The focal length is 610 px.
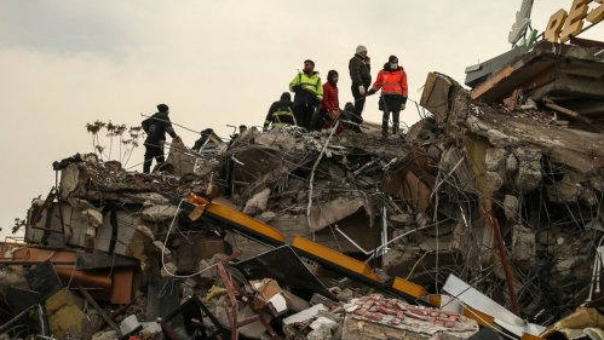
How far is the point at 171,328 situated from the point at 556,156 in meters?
4.88

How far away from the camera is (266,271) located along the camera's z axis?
679 cm

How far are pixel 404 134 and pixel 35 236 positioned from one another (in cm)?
729

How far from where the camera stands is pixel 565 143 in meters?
7.72

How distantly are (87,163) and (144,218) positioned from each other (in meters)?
2.01

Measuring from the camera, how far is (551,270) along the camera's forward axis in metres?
7.15

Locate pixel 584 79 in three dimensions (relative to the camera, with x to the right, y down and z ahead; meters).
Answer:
(4.23, -1.36, 9.08)

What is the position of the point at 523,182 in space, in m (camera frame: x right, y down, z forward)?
(2.62, 0.14, 7.14)

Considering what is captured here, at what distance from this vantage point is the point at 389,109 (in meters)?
11.0

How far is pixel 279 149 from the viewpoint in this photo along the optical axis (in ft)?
32.7

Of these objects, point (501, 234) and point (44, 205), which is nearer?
point (501, 234)

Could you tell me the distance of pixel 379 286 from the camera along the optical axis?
6960 millimetres

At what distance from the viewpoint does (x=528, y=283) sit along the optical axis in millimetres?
7140

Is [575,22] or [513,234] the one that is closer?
[513,234]

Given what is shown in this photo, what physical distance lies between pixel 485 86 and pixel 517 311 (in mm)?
4542

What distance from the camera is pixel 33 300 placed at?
8661 millimetres

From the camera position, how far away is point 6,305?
880 cm

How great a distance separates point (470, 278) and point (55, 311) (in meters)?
5.66

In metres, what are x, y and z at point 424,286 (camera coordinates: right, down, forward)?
(1.63, 1.55, 8.08)

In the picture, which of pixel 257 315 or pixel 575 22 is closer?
pixel 257 315

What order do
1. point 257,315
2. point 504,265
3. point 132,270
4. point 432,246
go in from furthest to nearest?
point 132,270, point 432,246, point 504,265, point 257,315

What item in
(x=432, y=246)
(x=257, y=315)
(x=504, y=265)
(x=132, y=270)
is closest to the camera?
(x=257, y=315)

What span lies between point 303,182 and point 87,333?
3.78 meters
